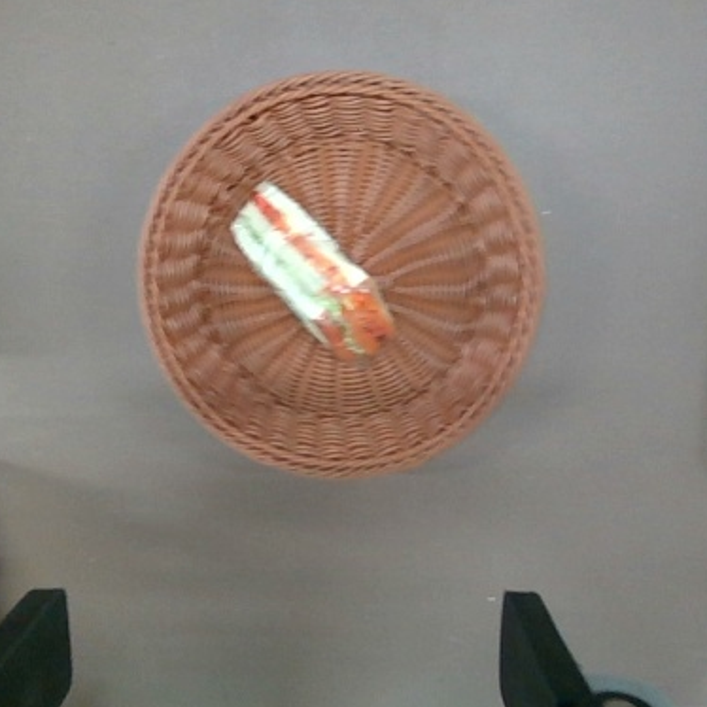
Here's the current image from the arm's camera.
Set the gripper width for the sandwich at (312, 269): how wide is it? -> Best guess: 50 millimeters.
